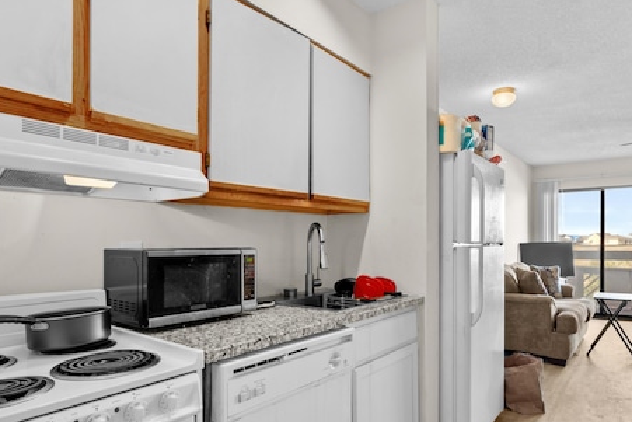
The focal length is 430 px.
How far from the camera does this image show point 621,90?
3715mm

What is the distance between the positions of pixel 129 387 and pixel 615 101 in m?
4.64

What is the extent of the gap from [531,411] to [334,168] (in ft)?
7.48

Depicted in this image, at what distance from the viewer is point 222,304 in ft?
5.69

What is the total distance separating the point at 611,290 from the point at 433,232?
5852 millimetres

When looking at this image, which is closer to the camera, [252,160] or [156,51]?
[156,51]

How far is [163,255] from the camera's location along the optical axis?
1545 mm

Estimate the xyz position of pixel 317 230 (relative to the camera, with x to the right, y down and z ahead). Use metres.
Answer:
(0.01, 0.12, 2.50)

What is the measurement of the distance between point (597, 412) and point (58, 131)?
11.8ft

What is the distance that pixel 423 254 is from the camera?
230 centimetres

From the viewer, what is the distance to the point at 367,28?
2617 millimetres

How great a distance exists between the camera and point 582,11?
8.33ft

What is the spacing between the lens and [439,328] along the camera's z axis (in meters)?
2.41

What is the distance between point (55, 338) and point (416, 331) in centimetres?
168

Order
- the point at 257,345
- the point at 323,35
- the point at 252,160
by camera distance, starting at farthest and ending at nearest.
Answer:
the point at 323,35, the point at 252,160, the point at 257,345

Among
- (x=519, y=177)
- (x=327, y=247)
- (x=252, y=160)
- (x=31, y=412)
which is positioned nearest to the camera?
(x=31, y=412)

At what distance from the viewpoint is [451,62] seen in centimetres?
331

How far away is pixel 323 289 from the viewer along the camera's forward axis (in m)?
2.57

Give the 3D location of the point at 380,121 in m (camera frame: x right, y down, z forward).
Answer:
(0.38, -0.52, 2.55)

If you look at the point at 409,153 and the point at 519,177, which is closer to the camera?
the point at 409,153

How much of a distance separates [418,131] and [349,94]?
0.43 meters

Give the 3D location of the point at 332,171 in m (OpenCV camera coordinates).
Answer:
(0.09, -0.20, 2.29)

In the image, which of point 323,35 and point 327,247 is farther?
point 327,247
